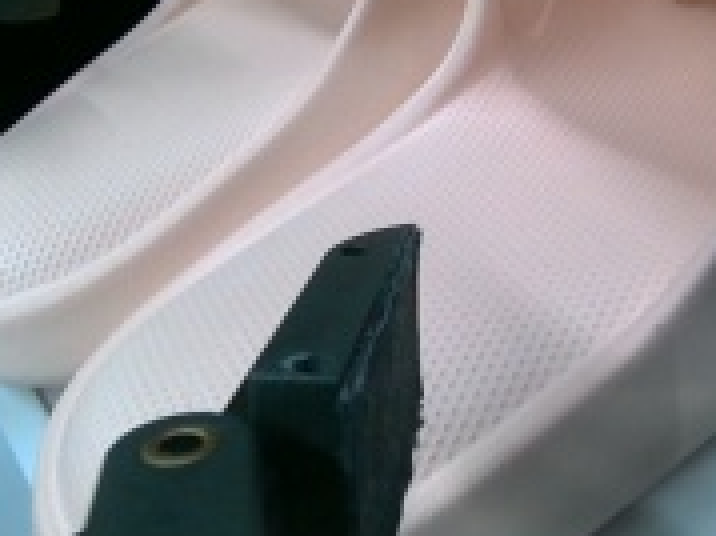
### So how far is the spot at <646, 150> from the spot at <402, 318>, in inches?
About 3.5 in.

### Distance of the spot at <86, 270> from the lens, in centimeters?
Around 18.8 cm.

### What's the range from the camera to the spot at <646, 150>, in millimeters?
Roughly 156 mm from the viewpoint.

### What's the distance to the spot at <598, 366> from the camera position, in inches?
4.8 in from the camera.

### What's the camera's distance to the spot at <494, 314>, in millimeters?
About 136 mm.

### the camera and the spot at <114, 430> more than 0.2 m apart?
No.

